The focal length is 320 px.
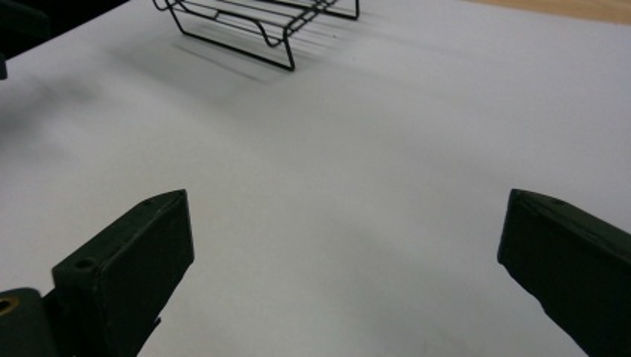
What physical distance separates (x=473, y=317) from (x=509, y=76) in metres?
0.196

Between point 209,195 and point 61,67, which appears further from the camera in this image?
point 61,67

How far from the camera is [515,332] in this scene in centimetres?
14.6

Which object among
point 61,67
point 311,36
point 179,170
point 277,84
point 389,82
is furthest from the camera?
point 61,67

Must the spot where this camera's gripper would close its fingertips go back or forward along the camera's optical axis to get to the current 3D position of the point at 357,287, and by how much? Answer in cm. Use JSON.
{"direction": "forward", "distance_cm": 5.8}

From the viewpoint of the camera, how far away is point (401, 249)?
0.180m

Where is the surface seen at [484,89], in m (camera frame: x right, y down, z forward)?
(0.132, -0.069, 0.250)

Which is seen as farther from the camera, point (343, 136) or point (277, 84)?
point (277, 84)

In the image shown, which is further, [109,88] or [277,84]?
[109,88]

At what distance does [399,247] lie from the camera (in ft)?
0.593

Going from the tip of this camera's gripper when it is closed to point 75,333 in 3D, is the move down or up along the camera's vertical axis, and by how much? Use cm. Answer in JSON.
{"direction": "down", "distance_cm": 2.2}

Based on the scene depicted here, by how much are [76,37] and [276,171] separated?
0.441 m

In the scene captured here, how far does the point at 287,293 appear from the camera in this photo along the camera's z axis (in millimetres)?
175

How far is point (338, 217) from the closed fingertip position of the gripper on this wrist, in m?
0.089

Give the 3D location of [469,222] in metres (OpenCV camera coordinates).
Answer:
(0.088, 0.025, 0.183)

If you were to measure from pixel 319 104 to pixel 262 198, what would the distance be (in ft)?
0.327

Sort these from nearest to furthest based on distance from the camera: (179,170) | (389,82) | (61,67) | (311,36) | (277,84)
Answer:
1. (179,170)
2. (389,82)
3. (277,84)
4. (311,36)
5. (61,67)

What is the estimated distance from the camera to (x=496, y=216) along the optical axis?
183 mm

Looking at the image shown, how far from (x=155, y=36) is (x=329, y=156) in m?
0.335

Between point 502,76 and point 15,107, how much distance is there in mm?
495

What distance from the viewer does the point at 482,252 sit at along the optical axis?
0.171m

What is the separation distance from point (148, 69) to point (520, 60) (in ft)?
1.231

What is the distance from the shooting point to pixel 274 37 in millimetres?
358

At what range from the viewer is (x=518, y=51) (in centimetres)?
27.4

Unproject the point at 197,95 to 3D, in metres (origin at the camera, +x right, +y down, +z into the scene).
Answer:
(-0.114, -0.080, 0.313)

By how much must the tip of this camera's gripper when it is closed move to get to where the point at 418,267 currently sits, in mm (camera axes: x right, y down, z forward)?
(47, 41, 60)

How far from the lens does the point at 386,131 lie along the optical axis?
0.785ft
